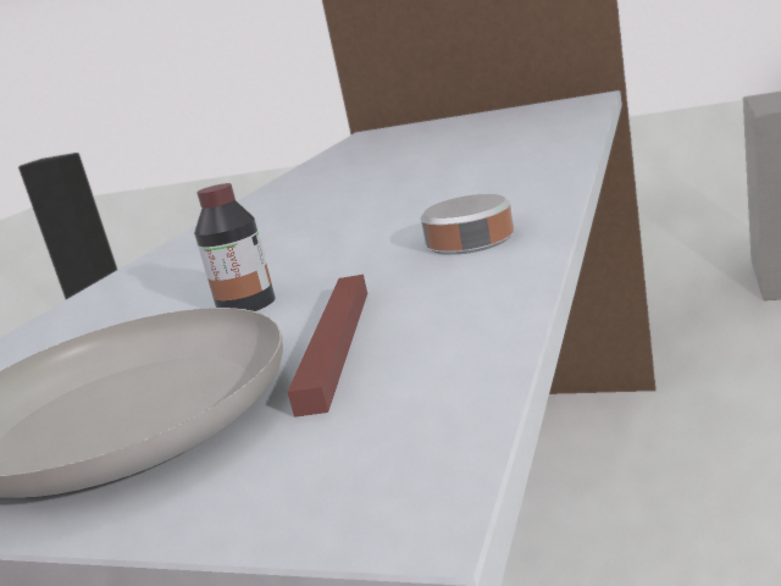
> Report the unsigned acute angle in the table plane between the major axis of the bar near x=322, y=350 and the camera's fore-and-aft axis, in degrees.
around 9°
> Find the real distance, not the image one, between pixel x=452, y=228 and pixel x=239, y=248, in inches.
around 7.4 in
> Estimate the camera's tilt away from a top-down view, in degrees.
around 71°
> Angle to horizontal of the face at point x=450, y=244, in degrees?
around 89°
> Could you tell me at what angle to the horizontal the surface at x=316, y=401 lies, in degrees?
around 90°
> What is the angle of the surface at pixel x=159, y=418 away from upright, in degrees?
around 90°
